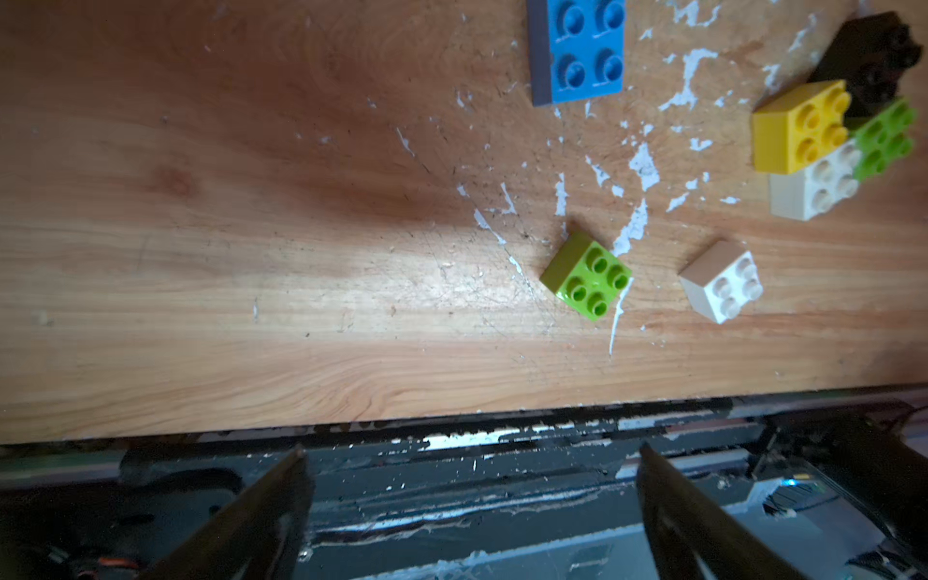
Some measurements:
Query: Copying the photo's arrangement of the yellow brick at <800, 129> and the lime green lego brick at <585, 276> onto a shelf, which side would the yellow brick at <800, 129> occupy, left or right?
[A] right [B] left
Result: A
Query: With the camera held level facing north, which way from centre lies the white brick at <720, 281>, west or east?
[A] east [B] west
Result: A
Query: Which has less clearance from the photo's top edge, the lime green lego brick at <585, 276> or the long blue eight-stud plastic brick at <575, 29>?
[A] the lime green lego brick [B] the long blue eight-stud plastic brick
Result: B
Query: If this photo were printed on thin paper and viewed through the back against a light, would the long blue eight-stud plastic brick at <575, 29> appear to the right or left of the yellow brick at <800, 129>?
[A] right [B] left
Result: A
Query: Which side of the white brick at <720, 281>, right or left as the camera sees it, would you poke so that it slides closer to the long blue eight-stud plastic brick at <575, 29>?
[A] left [B] right
Result: B
